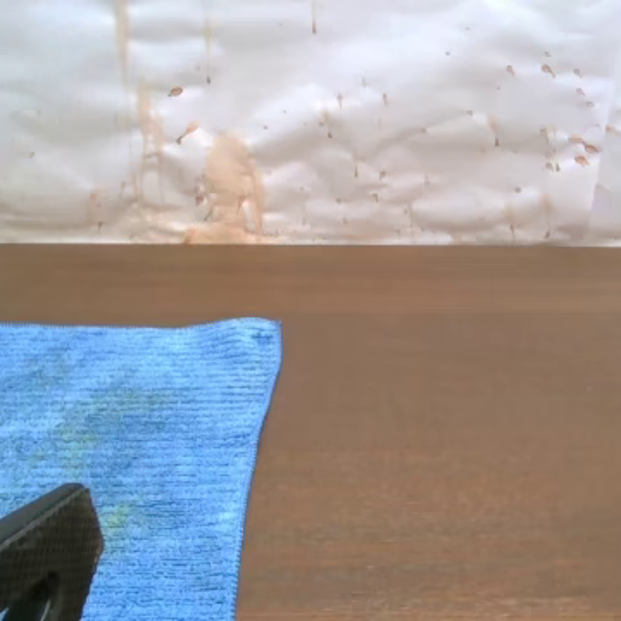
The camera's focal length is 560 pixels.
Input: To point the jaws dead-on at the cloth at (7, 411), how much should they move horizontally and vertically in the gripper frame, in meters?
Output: You'd move 0.244m to the left and 0.150m down.
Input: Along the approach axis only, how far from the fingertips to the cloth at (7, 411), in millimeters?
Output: 215mm forward.
